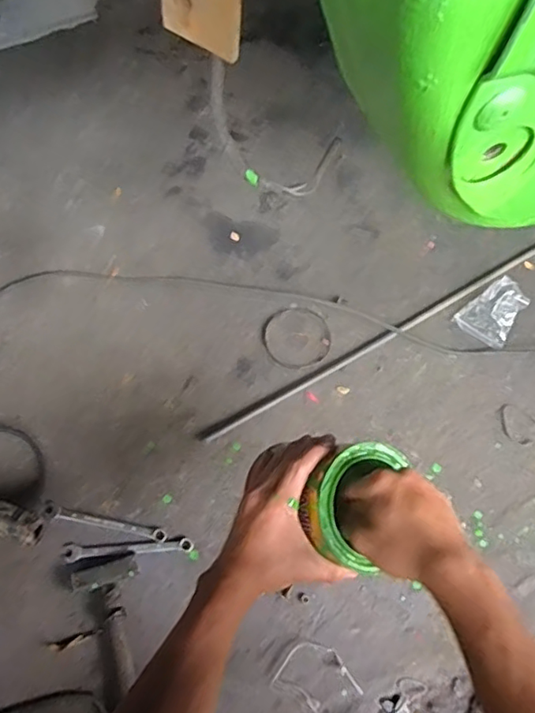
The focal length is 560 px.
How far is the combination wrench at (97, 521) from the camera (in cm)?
71.1
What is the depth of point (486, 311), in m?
0.807
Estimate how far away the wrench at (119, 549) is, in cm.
69.8
